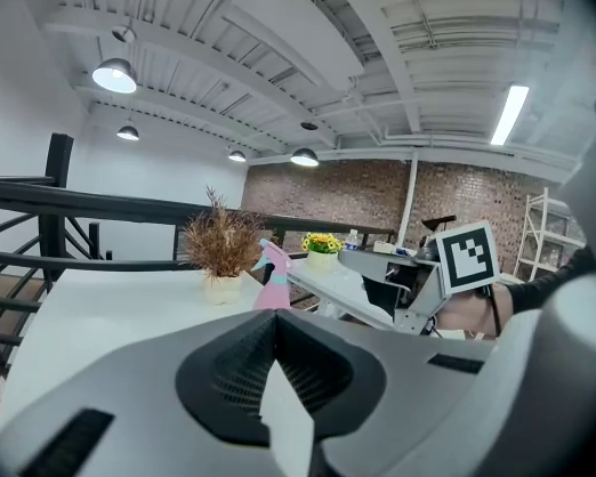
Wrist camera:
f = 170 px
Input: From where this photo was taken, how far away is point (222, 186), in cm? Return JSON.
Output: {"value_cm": 577.6}
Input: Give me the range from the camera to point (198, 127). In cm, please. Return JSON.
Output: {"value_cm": 432.2}
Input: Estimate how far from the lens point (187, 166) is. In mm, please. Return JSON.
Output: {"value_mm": 4618}
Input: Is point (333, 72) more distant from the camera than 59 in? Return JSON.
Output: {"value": true}
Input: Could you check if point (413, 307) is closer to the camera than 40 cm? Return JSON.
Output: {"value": true}
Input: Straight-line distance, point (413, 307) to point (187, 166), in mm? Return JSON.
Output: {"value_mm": 6264}
